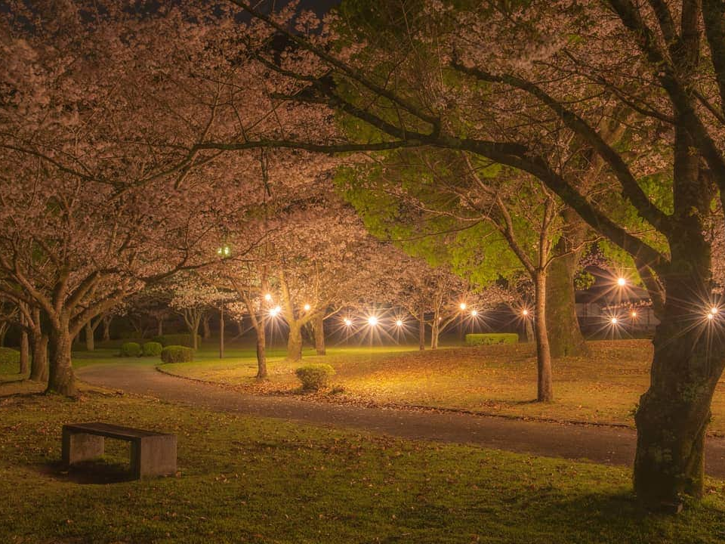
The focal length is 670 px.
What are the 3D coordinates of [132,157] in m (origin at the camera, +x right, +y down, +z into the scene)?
(-5.70, -2.84, 16.67)

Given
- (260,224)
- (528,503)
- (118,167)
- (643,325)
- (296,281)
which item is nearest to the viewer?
(528,503)

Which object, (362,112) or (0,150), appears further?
(0,150)

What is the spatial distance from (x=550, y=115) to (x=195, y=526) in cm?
708

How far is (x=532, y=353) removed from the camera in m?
25.4

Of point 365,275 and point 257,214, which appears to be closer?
point 257,214

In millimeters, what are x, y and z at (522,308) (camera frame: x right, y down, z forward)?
(12403, 2844, 51966)

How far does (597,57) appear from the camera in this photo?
25.3ft

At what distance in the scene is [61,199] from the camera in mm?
17218

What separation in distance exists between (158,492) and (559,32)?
6565mm

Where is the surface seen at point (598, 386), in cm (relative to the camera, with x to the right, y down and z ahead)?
(672, 326, 1904)

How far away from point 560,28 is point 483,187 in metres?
8.11

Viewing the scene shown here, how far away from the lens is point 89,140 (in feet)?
56.7

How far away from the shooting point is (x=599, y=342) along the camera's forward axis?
27.6m

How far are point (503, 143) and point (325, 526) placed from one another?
4.21m

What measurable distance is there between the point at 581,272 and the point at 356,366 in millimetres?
10181

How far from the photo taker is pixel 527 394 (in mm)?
18215

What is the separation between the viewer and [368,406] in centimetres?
1741

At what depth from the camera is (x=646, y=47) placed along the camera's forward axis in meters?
6.54

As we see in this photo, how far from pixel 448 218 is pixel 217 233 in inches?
290

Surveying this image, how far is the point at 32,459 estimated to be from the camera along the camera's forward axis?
365 inches

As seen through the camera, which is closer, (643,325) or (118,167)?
(118,167)

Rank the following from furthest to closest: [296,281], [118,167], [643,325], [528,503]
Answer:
[643,325] → [296,281] → [118,167] → [528,503]
